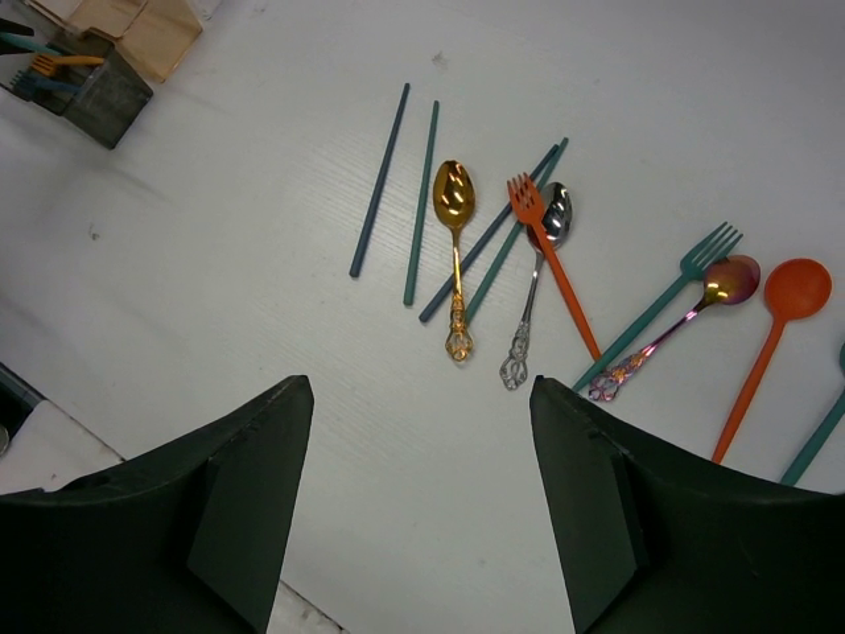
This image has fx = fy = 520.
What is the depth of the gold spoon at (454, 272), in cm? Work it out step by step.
Physical size ≈ 15.9 cm
Edges: (454, 161), (454, 359)
Size in the image = 359 − 161 = 198 px
Distance = focal length × physical size ÷ size in the image = 520 × 15.9 ÷ 198 = 41.8 cm
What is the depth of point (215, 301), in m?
0.44
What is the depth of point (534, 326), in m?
0.40
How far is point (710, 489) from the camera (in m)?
0.07
